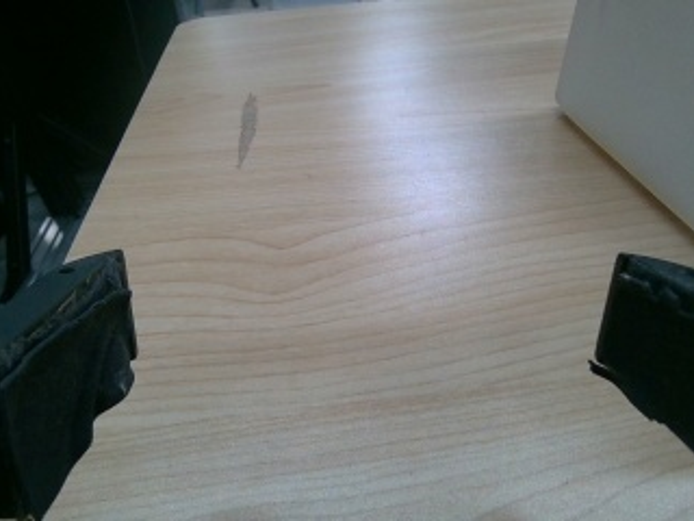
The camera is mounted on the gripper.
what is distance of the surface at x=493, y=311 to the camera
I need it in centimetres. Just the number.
16.5
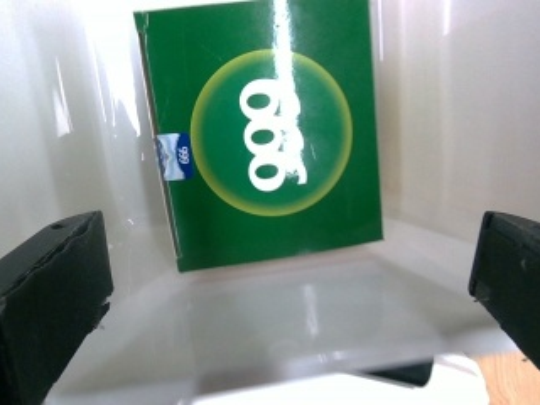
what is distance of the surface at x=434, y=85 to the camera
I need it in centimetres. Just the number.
21.0
